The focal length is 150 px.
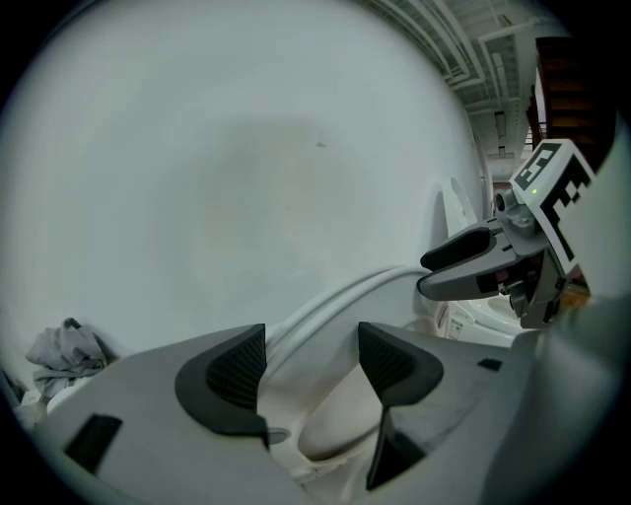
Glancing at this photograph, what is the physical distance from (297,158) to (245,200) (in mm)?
145

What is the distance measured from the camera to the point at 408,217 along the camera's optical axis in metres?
0.500

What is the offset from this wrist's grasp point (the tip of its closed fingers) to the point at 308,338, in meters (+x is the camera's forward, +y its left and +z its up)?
(-0.028, 0.012, 0.002)

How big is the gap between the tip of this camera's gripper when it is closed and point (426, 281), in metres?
0.102

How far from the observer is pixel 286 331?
0.085 metres

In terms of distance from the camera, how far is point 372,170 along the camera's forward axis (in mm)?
390

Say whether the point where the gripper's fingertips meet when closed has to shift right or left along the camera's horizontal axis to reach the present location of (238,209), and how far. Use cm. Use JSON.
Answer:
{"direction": "left", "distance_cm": 15.4}

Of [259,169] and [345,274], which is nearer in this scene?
[259,169]

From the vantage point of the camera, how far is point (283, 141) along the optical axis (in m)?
0.274

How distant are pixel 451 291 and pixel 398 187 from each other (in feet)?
1.531

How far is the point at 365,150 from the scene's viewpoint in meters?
0.371

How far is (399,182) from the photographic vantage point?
1.488 ft

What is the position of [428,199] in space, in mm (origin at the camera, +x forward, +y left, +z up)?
(564, -517, 239)

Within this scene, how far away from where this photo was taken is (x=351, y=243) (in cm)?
38.7

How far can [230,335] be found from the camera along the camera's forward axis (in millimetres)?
65

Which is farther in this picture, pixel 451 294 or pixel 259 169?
pixel 259 169

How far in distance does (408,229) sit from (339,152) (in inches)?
14.94

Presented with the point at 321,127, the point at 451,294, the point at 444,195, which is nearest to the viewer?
the point at 451,294

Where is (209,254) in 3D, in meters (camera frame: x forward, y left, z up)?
(0.247, 0.198, -0.005)

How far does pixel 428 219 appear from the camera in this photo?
1.908 feet

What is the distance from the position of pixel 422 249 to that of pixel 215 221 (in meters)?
0.751

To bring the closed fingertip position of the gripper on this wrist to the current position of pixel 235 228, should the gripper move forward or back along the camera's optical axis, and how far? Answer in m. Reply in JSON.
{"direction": "forward", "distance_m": 0.151}

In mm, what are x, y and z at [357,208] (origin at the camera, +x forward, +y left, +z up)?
(382, -113, 116)

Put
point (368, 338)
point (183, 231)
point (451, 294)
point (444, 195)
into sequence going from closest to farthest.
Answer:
1. point (368, 338)
2. point (451, 294)
3. point (183, 231)
4. point (444, 195)

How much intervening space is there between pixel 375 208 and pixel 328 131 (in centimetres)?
24.5

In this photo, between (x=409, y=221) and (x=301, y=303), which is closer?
(x=301, y=303)

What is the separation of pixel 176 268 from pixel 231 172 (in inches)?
8.29
